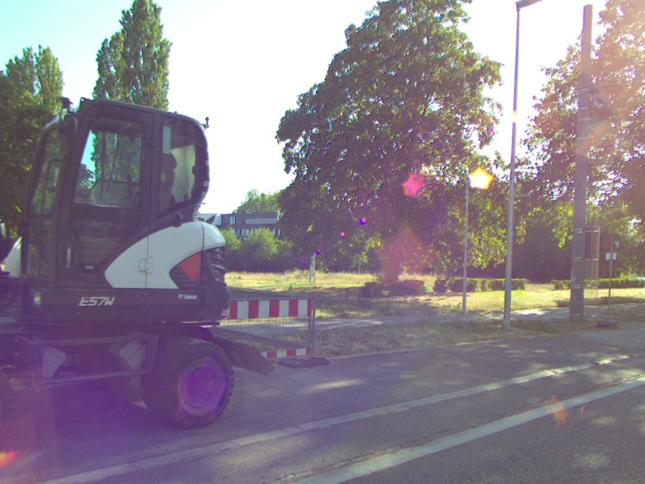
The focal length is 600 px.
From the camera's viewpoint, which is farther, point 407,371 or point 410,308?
point 410,308

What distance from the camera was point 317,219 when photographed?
3285 cm

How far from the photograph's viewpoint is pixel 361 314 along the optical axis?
18131 mm

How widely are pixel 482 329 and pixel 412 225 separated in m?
13.7

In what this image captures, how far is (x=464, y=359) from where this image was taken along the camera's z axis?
10.5 m

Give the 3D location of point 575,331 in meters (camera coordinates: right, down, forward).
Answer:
(6.78, 2.34, 16.89)

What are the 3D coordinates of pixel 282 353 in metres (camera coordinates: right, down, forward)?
(-0.62, 1.62, 9.04)

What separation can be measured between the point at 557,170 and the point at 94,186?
2701 centimetres

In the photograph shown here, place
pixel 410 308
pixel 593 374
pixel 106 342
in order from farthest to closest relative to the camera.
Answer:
pixel 410 308 > pixel 593 374 > pixel 106 342

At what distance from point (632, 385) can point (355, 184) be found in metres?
23.8

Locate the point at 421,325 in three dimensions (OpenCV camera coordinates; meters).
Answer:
(2.42, 1.99, 15.07)

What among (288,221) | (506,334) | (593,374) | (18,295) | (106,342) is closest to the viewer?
(18,295)

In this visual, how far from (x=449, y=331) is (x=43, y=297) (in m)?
11.2

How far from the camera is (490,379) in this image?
8855mm

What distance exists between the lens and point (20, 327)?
5.09 meters

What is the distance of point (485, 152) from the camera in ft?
105

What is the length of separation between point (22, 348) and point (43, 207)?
1222mm

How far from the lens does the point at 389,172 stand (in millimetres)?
29605

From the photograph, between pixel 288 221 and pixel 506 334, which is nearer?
pixel 506 334

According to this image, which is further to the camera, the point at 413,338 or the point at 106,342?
the point at 413,338

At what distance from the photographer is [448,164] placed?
3431 cm

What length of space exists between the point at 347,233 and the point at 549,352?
1979 centimetres

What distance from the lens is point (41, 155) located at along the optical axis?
5473mm
